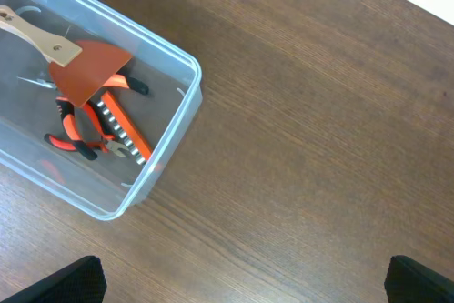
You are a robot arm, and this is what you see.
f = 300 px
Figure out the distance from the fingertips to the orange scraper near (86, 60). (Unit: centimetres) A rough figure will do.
About 37 cm.
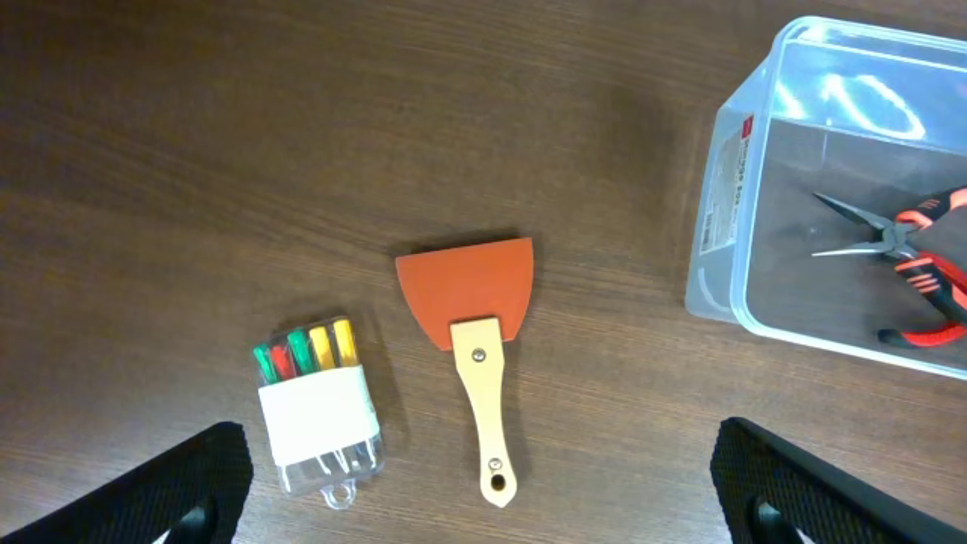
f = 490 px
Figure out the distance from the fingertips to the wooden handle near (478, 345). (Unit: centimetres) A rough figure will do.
About 25 cm.
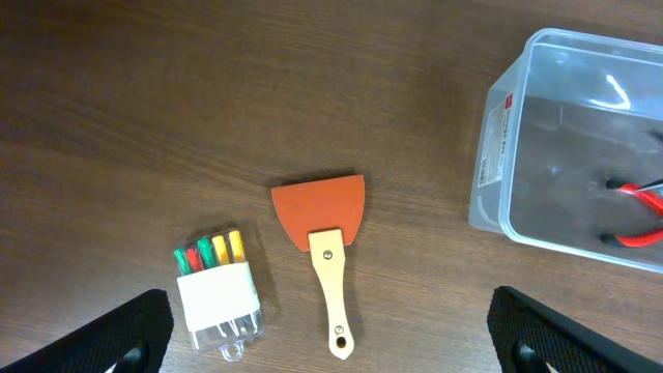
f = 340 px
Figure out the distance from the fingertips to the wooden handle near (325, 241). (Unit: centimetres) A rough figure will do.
About 25 cm.
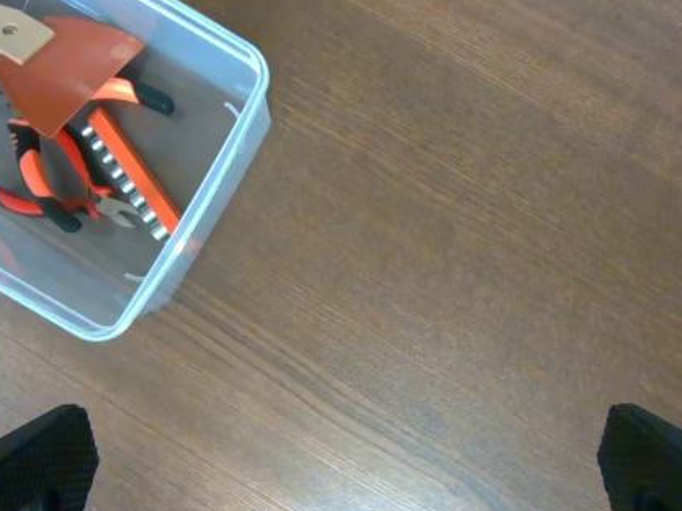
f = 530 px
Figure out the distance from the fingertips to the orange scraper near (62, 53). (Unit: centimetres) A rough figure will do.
About 37 cm.
